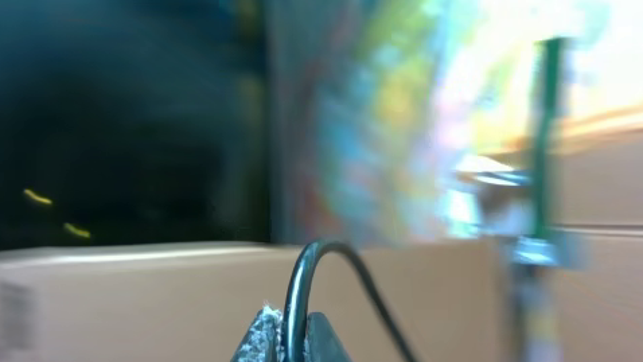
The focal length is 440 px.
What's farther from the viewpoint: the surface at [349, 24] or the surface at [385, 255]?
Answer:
The surface at [349, 24], by depth.
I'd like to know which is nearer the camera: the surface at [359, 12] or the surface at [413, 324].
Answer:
Looks like the surface at [413, 324].
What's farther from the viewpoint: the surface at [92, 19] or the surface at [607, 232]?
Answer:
The surface at [92, 19] sits farther back.
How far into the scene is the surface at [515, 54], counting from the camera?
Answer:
59 cm, roughly.
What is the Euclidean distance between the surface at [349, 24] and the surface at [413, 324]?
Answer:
Close to 69 cm.
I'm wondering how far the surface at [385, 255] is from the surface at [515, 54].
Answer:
Looks like 32 cm.
